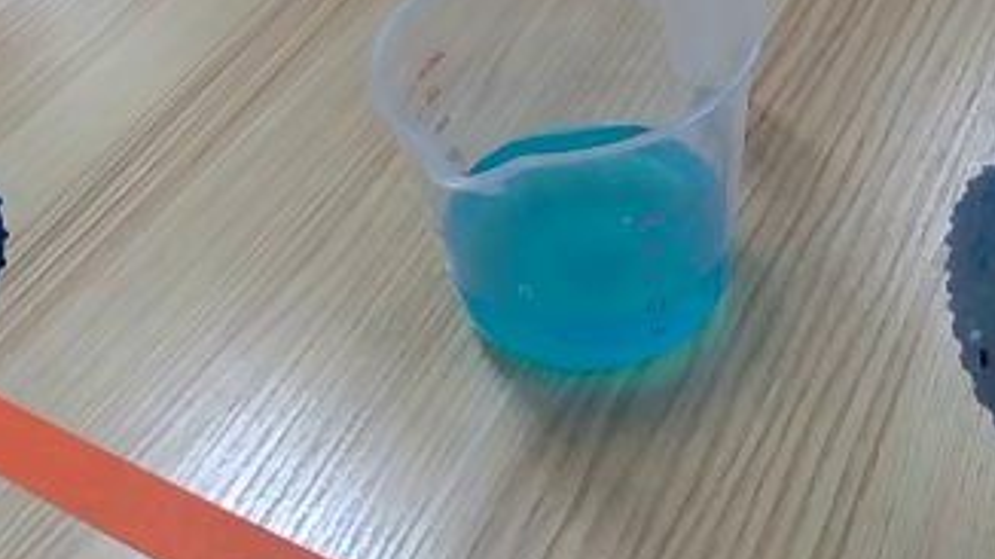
From this photo, how wide is the blue liquid?
1. 14.3 centimetres 2. 9.7 centimetres 3. 6.6 centimetres
=> 3
Looking at this photo, what's the depth of the blue liquid?
1. 18.4 centimetres 2. 28.4 centimetres
=> 2
